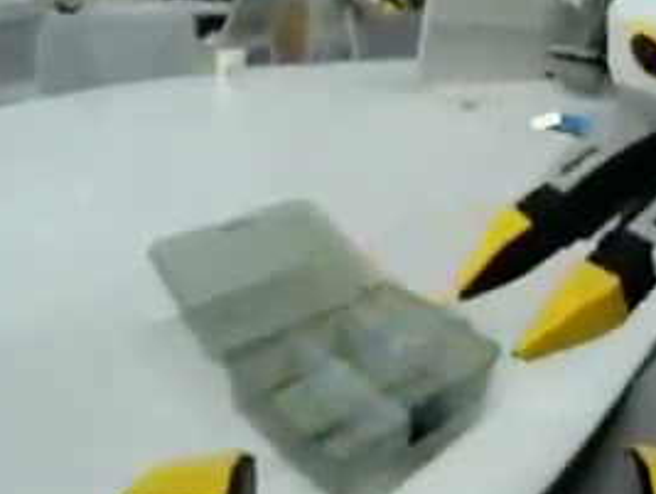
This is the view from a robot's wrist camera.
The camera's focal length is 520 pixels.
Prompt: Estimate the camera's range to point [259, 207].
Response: I'd estimate 63.9 cm.

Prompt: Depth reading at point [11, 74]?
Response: Estimated at 175.9 cm.

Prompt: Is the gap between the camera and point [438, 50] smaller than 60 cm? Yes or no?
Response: No.

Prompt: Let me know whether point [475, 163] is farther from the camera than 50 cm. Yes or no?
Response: Yes.

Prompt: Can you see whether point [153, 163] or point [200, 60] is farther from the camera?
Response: Point [200, 60].

